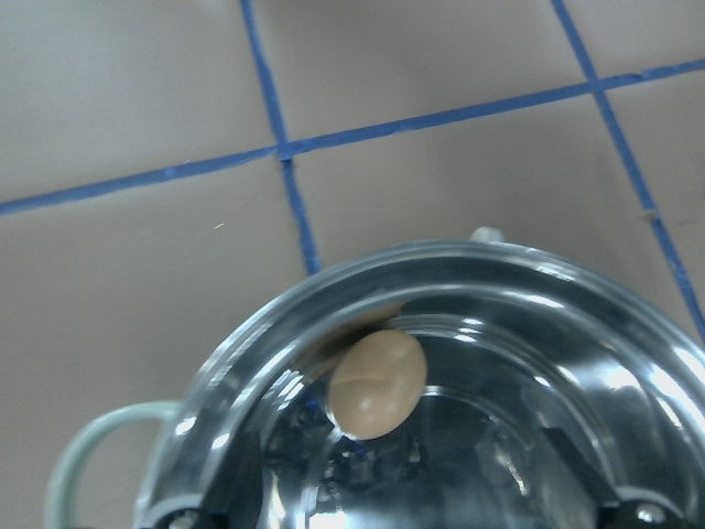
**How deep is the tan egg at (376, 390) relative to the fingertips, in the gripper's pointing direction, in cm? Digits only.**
9

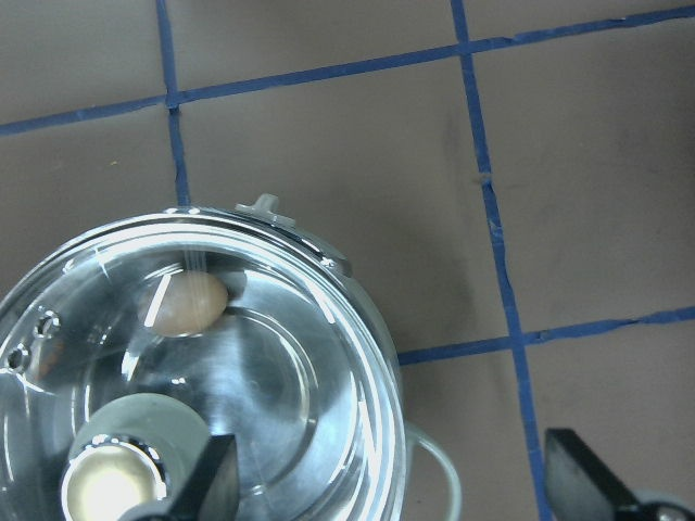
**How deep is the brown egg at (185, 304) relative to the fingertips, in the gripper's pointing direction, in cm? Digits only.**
17

